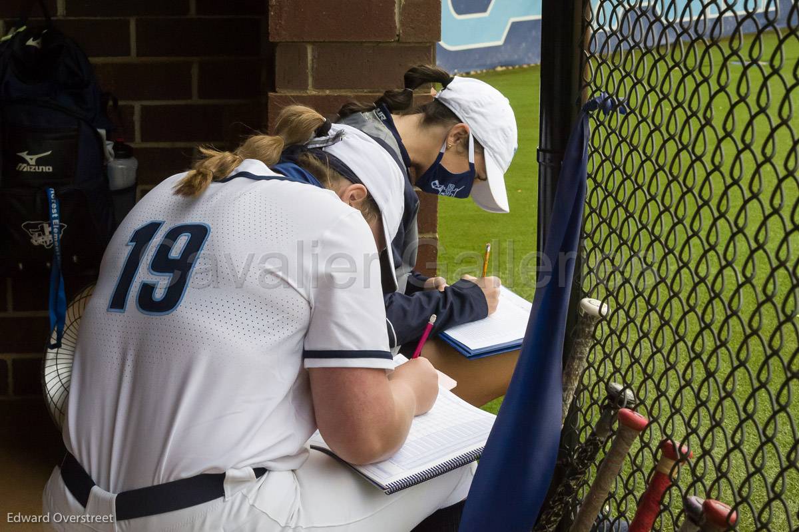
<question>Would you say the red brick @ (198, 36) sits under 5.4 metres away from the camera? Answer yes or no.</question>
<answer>yes</answer>
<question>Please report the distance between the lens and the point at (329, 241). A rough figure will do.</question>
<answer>1.9 metres</answer>
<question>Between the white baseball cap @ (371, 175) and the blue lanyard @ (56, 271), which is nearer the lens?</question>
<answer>the white baseball cap</answer>
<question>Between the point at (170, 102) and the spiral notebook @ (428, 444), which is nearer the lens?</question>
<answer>the spiral notebook @ (428, 444)</answer>
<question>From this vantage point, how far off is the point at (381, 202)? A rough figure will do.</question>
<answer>2.2 metres</answer>
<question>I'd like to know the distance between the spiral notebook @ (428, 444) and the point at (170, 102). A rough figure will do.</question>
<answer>1.6 metres</answer>
